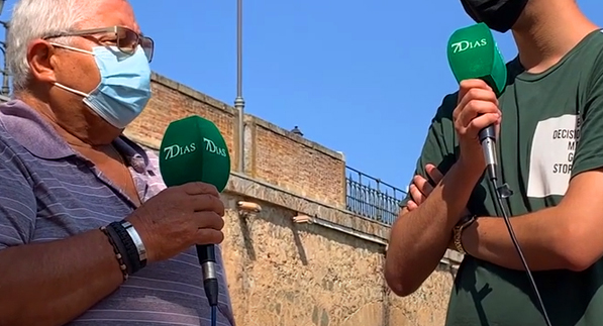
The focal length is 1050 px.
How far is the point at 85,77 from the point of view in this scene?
274 centimetres

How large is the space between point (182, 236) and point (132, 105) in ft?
1.70

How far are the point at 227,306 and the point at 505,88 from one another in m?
1.00

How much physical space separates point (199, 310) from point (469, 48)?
0.99 metres

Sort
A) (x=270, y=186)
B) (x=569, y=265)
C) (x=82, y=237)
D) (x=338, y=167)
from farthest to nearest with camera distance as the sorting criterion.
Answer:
(x=338, y=167)
(x=270, y=186)
(x=82, y=237)
(x=569, y=265)

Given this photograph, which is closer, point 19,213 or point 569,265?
point 569,265

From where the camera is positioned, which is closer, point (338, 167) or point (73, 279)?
point (73, 279)

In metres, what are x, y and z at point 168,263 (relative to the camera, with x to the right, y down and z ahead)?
(-0.33, 0.25, 2.64)

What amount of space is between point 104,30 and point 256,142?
956 centimetres

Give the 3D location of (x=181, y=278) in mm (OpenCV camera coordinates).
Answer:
(-300, 288, 2668)

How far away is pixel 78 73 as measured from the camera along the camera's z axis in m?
2.73

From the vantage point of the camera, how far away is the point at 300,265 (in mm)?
12288

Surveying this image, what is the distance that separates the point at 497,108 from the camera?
2.07 metres

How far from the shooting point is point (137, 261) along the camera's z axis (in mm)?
2384

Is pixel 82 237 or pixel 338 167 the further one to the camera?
pixel 338 167

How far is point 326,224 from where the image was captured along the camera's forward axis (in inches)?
506

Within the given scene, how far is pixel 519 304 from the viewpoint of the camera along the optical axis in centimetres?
213

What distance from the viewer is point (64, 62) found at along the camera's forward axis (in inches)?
108

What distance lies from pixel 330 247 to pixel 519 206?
10.9m

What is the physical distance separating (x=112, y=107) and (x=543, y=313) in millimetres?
1275

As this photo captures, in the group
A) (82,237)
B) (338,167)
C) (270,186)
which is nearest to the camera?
(82,237)

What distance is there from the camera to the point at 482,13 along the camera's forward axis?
7.68 feet

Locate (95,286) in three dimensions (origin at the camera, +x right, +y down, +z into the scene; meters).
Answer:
(-0.45, 0.27, 2.35)
